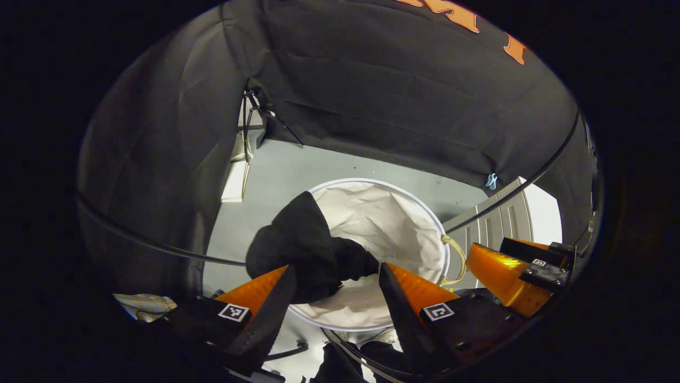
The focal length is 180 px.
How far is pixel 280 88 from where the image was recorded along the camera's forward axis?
666mm

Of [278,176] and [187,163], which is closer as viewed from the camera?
[187,163]

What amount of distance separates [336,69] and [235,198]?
819 millimetres

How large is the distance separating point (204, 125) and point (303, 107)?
1.562 ft

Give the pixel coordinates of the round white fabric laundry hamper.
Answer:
(409, 223)

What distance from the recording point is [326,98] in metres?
0.70

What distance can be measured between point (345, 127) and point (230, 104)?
1.896 ft

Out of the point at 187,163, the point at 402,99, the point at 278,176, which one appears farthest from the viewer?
the point at 278,176

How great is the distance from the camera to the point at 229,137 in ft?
2.22

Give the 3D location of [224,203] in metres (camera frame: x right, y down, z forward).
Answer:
(-0.600, 0.067, 0.769)

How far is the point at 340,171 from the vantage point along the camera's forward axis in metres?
0.93

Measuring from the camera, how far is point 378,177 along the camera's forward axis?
3.087 feet

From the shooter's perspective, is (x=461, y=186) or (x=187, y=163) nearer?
(x=187, y=163)

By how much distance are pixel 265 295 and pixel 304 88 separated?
838mm

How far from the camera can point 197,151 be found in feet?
1.75

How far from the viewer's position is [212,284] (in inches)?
22.21

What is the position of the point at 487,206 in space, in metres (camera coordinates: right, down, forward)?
(0.507, 0.057, 0.446)

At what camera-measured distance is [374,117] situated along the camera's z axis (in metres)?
0.76
